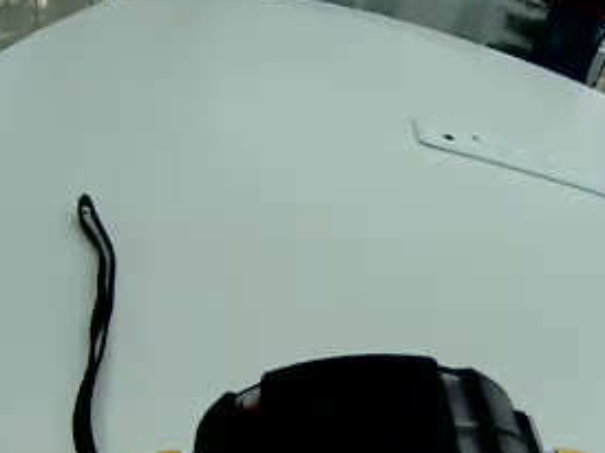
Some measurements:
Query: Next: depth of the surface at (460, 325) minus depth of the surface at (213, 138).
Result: -0.103 meters
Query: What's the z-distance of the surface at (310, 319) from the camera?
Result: 0.203 meters
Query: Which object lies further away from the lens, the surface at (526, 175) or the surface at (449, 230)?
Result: the surface at (526, 175)
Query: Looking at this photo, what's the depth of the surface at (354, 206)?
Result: 0.280 meters
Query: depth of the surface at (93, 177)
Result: 0.257 meters
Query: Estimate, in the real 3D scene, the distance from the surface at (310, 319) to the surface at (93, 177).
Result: 0.155 meters
